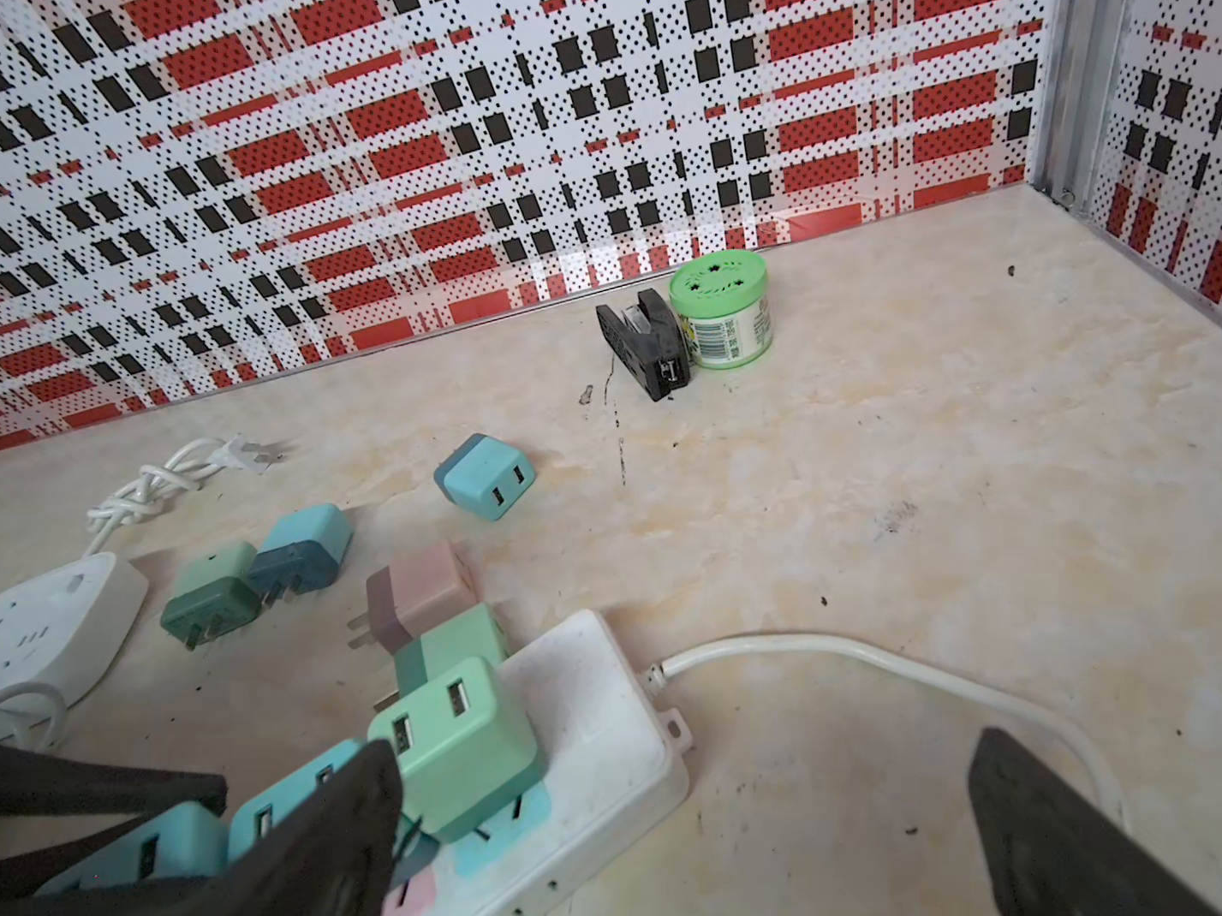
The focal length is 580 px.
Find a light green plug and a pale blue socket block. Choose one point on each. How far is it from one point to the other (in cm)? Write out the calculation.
Light green plug: at (471, 758), depth ~ 17.7 cm
Pale blue socket block: at (488, 472), depth ~ 34.3 cm
Gap across the image ~ 9.0 cm
Depth gap = 34.3 - 17.7 = 16.6 cm
Straight-line distance = sqrt(gap across the image**2 + depth gap**2) = sqrt(9.0**2 + 16.6**2) = 18.9 cm
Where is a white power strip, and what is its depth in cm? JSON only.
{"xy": [619, 780], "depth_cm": 19.6}
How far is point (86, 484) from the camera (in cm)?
51.3
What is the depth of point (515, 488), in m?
0.35
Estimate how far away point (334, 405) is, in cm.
50.9
